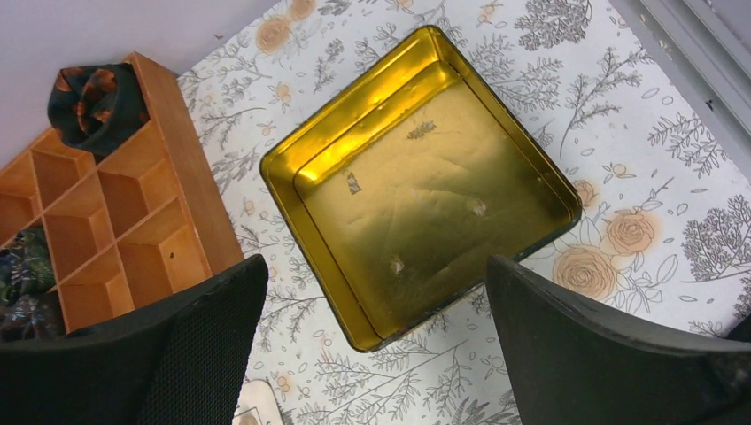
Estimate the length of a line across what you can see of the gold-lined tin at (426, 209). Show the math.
Physical size ≈ 17.5 cm
Edges: (349, 86), (474, 285)
Size in the image = sqrt((474 - 349)^2 + (285 - 86)^2) = 235 px
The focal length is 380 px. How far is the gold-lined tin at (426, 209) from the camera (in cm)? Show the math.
Depth = focal length * physical size / size in the image = 380 * 17.5 / 235 = 28.3 cm
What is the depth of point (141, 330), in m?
0.074
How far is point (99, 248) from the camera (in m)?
0.423
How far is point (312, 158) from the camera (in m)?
0.330
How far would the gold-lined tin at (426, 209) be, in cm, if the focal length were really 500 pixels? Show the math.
Depth = focal length * physical size / size in the image = 500 * 17.5 / 235 = 37.2 cm
